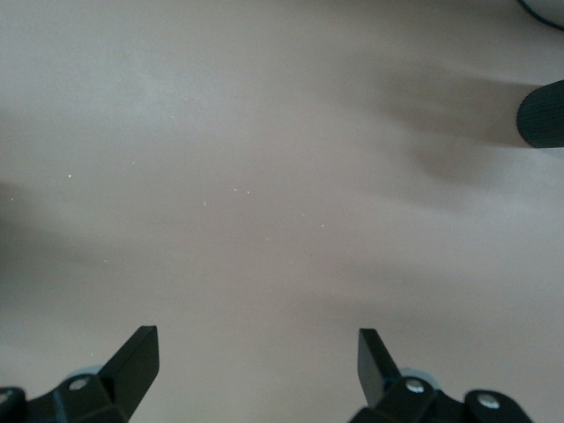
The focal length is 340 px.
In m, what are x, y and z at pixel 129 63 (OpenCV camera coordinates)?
(-0.234, -0.226, 0.514)

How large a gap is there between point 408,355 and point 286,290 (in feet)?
0.785

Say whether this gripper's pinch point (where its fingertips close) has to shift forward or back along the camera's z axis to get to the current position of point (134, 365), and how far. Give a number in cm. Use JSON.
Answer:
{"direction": "back", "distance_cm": 3.8}

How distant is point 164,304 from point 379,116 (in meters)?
0.462

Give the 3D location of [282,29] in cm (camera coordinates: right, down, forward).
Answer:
(-0.3, -27.4, 50.6)

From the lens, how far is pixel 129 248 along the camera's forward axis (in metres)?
0.555

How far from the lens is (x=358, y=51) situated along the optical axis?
1.674 ft

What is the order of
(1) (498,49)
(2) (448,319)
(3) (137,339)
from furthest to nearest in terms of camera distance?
(2) (448,319) > (1) (498,49) > (3) (137,339)

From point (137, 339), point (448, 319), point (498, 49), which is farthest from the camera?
point (448, 319)

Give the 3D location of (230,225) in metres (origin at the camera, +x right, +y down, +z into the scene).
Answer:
(-0.086, 0.020, 0.549)

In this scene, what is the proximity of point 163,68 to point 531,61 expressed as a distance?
0.558m

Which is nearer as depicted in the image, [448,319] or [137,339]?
[137,339]

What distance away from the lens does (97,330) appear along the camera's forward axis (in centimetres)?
57.6

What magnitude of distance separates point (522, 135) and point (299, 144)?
13.61 inches

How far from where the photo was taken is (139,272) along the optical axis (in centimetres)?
56.1

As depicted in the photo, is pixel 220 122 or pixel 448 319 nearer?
pixel 220 122

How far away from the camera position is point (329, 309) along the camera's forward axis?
0.569m

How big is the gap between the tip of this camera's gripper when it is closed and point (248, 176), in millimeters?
394

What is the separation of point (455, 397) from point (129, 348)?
64.6 cm

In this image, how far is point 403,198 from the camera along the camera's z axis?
1.779 ft

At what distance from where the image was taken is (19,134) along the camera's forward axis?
52.9 cm

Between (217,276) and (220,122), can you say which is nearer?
(220,122)

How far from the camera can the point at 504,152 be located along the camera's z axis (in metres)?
0.531

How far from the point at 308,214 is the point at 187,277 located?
225 mm

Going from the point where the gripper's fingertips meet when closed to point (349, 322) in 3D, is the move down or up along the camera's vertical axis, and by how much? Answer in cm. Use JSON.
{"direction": "down", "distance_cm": 12.5}

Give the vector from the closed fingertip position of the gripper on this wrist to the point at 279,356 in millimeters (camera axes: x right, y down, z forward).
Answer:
(3, 186, 418)

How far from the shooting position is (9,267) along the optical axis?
1.836ft
